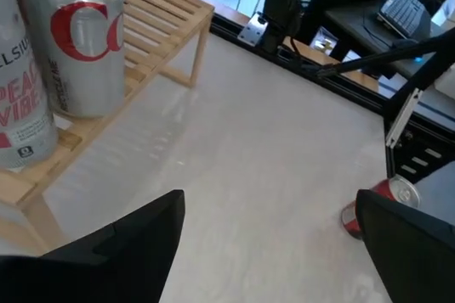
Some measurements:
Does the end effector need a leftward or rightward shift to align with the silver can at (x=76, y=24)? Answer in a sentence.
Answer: In the photo, the silver can at (x=76, y=24) is found to the left of the gripper.
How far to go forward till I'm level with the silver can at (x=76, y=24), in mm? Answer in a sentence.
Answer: Projected onto the approach axis, the distance from the fingertips to the silver can at (x=76, y=24) comes to 99 mm.
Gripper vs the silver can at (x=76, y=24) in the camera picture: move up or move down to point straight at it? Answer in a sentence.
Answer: To point right at the silver can at (x=76, y=24), the image-frame shift for the gripper is up.
